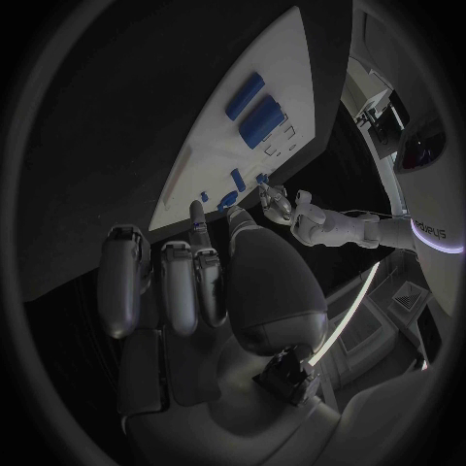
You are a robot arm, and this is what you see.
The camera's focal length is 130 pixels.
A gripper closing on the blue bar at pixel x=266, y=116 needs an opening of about 3.0 cm.
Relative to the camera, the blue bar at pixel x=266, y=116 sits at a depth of 13.3 cm.
